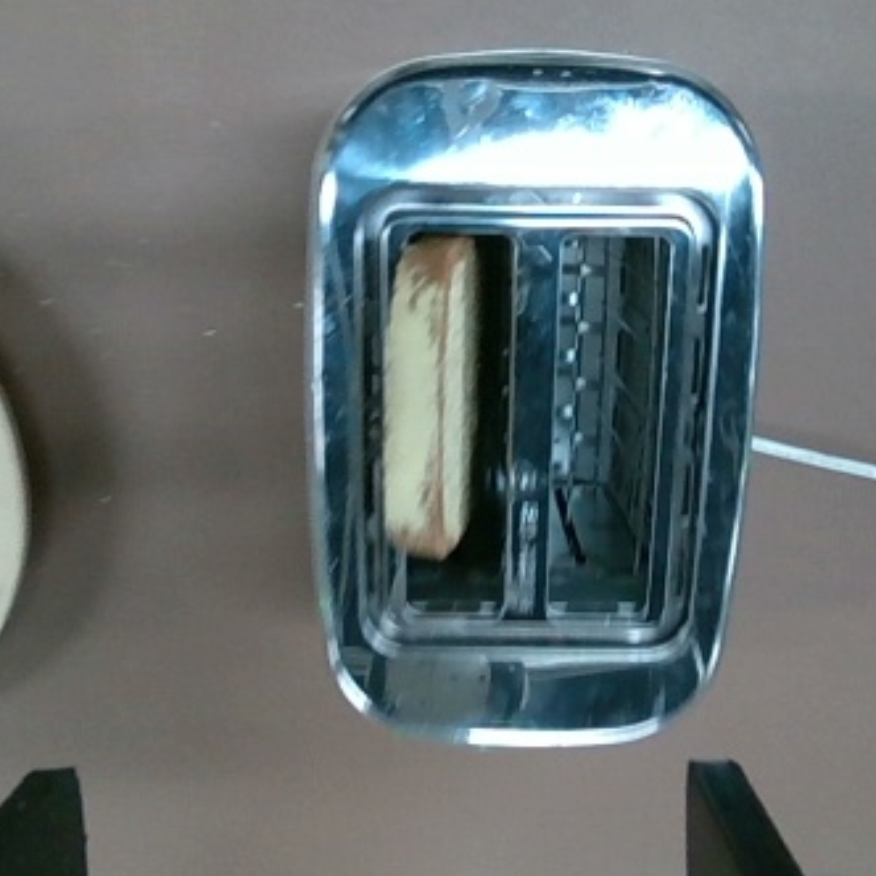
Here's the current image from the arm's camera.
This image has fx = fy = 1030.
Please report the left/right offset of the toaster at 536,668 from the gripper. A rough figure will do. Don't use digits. right four centimetres
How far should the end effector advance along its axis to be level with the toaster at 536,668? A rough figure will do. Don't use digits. twenty-one centimetres
